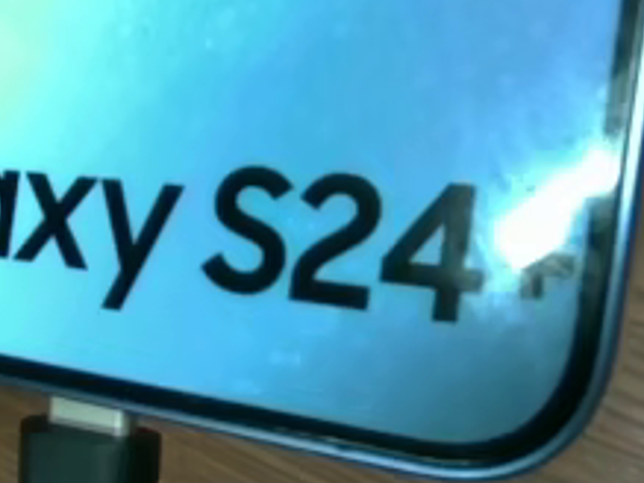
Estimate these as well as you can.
does pixel (13, 116) sit further than 4.5 centimetres away from the lens Answer: yes
Could you tell me how far apart pixel (272, 452) and pixel (524, 407) really are? Answer: about 25.5 centimetres
What's the range from the camera to pixel (272, 452)? Answer: about 30.8 centimetres
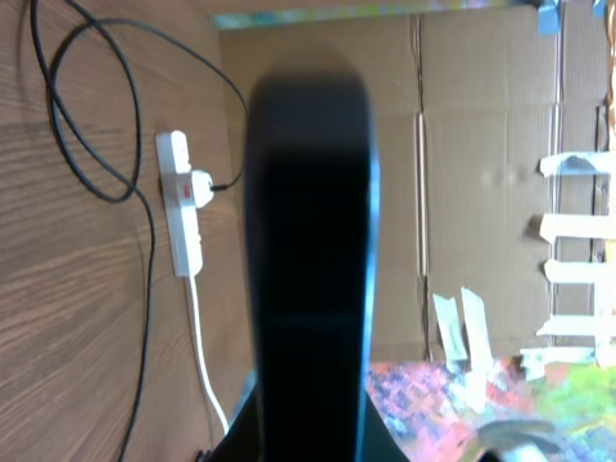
does pixel (214, 231) sit further than 200 centimetres away from the lens Answer: no
Could you tell me how far apart pixel (158, 107) and pixel (78, 98) really are? Answer: about 18.8 centimetres
What's the range from the camera to pixel (59, 122)? Answer: about 37.0 centimetres
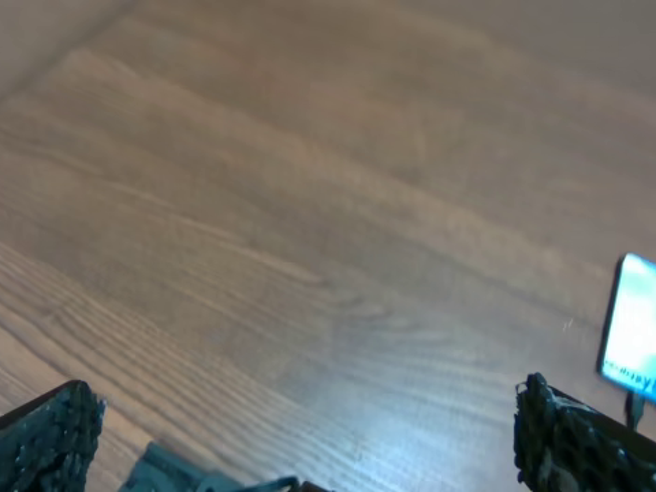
does pixel (144, 340) sit further than 30 centimetres away from the lens Answer: yes
Could you tell me how far apart pixel (392, 269) and pixel (145, 138) really are? Answer: about 33.1 centimetres
What's the range from the camera to pixel (392, 269)? Answer: about 47.1 centimetres
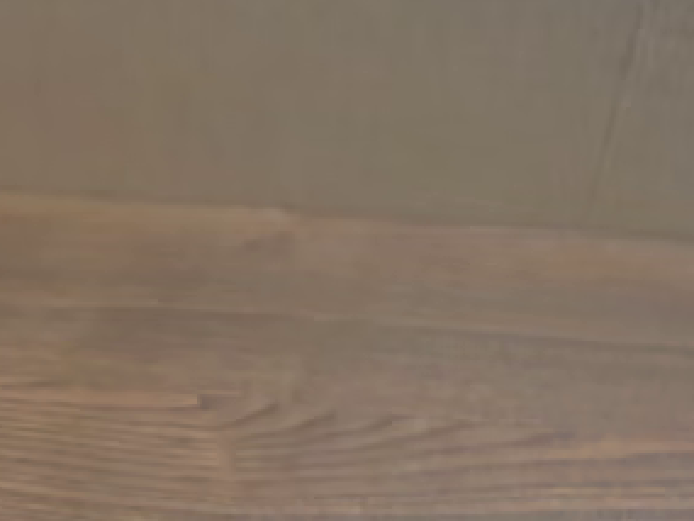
does pixel (439, 188) sit further than 31 centimetres away from the lens Answer: yes
Could you tell me how far apart pixel (3, 424) and pixel (93, 186) really are? Answer: about 29.8 centimetres
What's the range from the camera to pixel (644, 15)? Answer: about 56.8 centimetres
